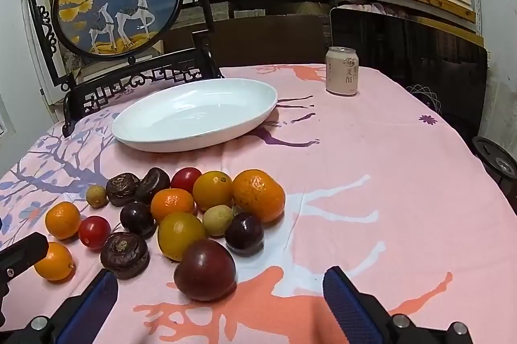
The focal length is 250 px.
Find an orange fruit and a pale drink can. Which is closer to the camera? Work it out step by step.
Orange fruit: at (259, 195), depth ≈ 17.9 cm
Pale drink can: at (341, 60), depth ≈ 35.0 cm
Compare the depths: 17.9 < 35.0
Closer: orange fruit
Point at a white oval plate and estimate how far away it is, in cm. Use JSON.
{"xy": [206, 112], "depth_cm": 38.3}
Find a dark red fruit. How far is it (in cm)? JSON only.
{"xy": [95, 229], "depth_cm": 19.6}
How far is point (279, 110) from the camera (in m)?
0.361
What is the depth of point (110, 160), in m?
0.324
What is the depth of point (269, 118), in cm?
34.4
